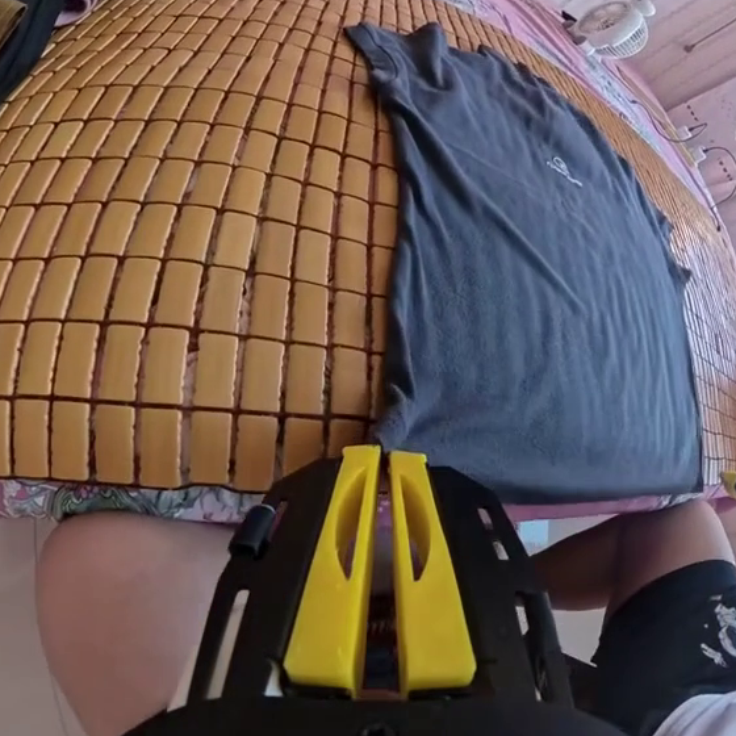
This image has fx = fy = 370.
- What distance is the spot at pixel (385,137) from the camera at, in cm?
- Roughly 26.3 cm from the viewpoint.
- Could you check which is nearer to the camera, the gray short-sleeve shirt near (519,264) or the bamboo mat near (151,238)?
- That would be the bamboo mat.
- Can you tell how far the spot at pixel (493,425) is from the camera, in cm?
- The camera is 21.8 cm from the spot at pixel (493,425).
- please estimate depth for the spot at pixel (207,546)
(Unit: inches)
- About 6.4 in from the camera.
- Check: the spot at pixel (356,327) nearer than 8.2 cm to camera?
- Nope
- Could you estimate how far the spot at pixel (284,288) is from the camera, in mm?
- Depth: 195 mm.
